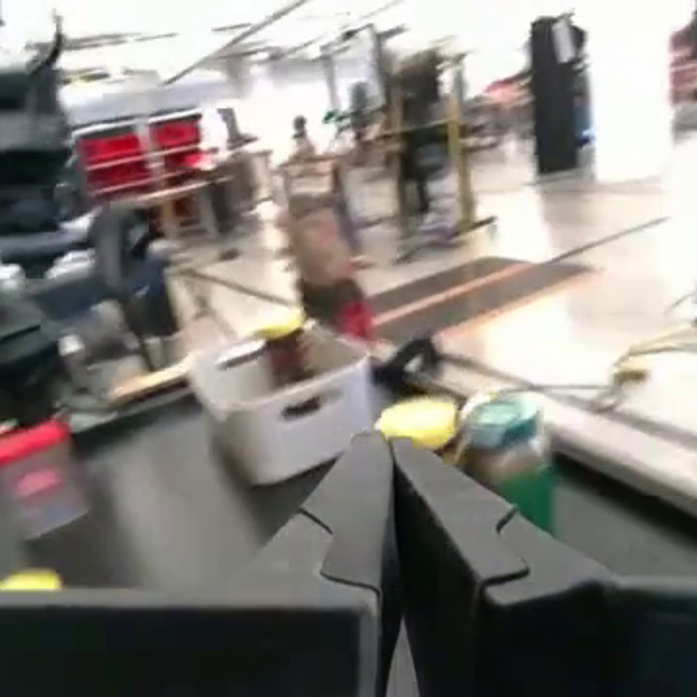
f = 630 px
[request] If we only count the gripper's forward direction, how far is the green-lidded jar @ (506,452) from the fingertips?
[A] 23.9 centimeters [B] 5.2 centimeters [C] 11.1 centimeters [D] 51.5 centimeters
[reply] A
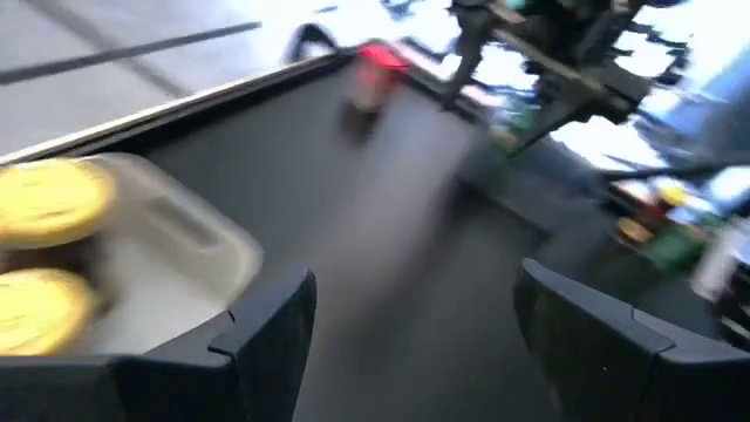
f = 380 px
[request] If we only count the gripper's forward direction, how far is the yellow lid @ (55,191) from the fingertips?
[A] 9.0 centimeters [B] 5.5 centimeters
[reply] A
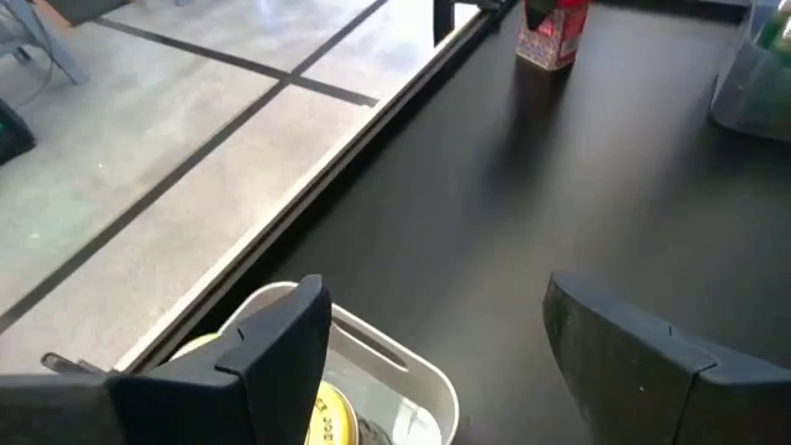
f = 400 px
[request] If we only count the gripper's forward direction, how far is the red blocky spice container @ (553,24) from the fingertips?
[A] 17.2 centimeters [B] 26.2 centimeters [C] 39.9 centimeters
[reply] C
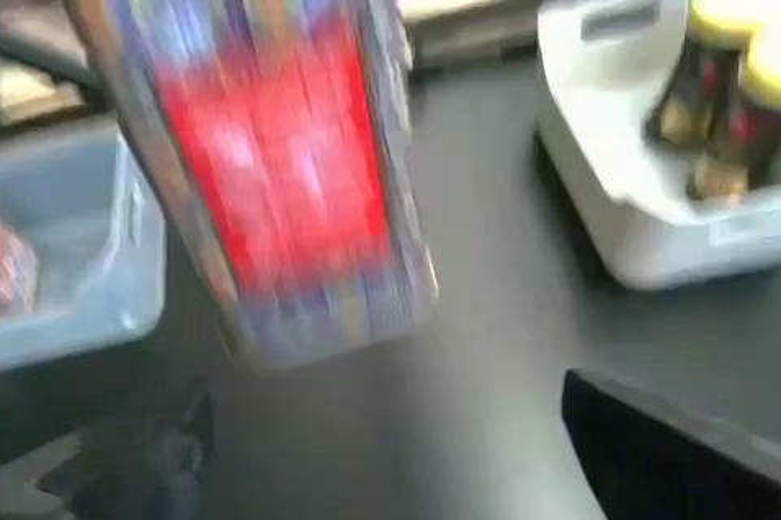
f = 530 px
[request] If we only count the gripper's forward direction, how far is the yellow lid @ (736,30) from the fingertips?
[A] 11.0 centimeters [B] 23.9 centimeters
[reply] B
